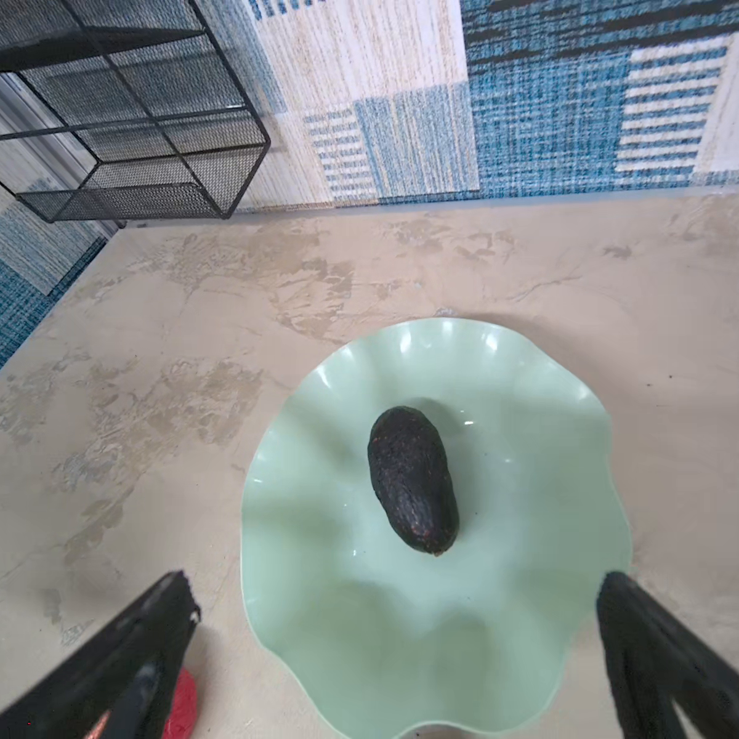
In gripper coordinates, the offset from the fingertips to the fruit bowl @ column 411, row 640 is 1.1 cm to the right, 15.4 cm down and 8.6 cm forward.
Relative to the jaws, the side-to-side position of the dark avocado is 1.1 cm to the right.
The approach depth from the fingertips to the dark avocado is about 14.8 cm.
